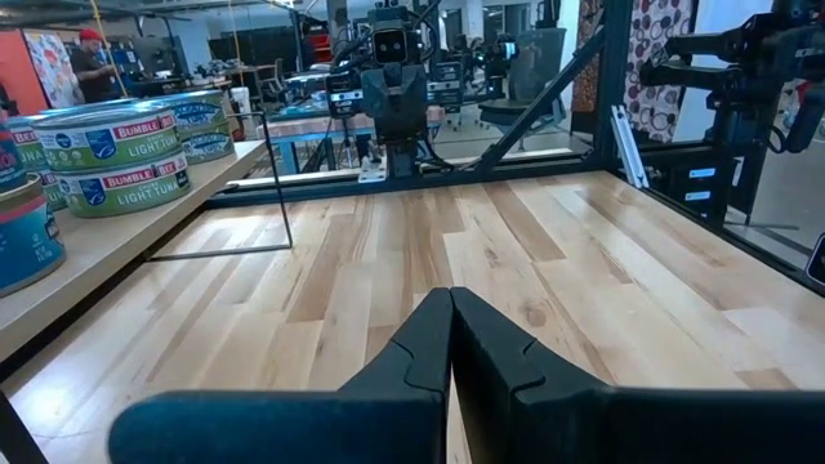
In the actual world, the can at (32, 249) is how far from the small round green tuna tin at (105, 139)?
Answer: Approximately 9.8 cm.
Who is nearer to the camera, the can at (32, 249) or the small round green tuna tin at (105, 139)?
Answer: The can is in front.
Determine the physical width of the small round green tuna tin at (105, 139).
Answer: About 4.1 cm.
